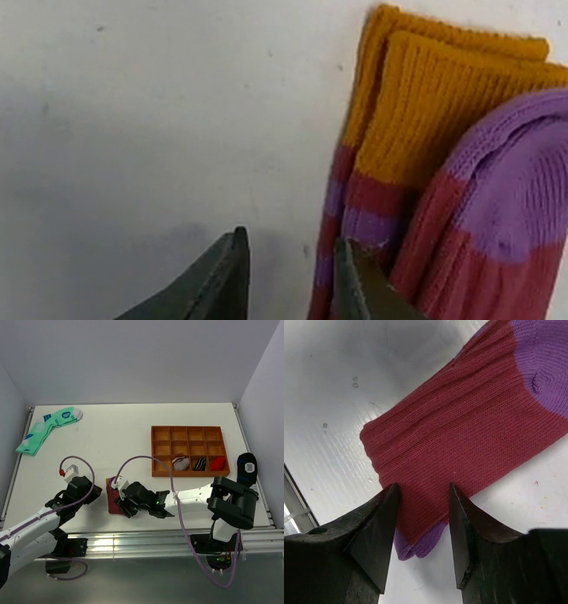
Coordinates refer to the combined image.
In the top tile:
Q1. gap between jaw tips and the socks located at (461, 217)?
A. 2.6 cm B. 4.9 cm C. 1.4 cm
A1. B

